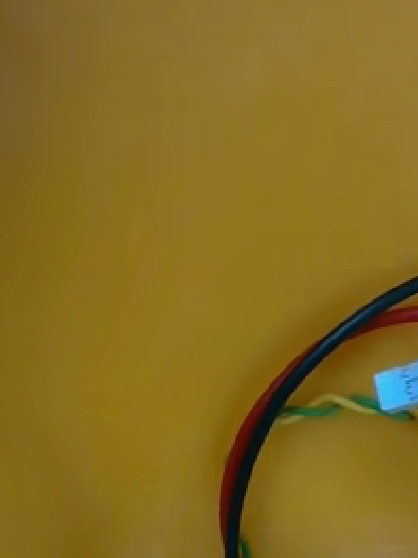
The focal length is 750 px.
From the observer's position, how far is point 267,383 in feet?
0.317

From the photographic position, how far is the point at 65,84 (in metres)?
0.093

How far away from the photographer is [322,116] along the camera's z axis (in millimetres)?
89

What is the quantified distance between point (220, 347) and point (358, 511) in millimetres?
30

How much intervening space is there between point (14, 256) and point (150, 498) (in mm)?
37

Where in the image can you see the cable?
(335,335)

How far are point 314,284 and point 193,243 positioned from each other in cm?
1.6

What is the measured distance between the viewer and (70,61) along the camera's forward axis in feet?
0.305

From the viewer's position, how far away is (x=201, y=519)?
0.102 metres

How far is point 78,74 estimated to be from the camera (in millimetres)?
93

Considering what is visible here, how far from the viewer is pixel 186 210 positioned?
9.4 centimetres

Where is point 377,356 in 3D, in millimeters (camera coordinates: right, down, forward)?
(21, 10, 93)

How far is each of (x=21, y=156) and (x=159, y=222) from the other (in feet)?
0.060

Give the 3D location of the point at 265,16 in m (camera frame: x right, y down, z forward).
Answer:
(0.007, -0.029, 0.088)

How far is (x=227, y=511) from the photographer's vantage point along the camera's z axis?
97 millimetres
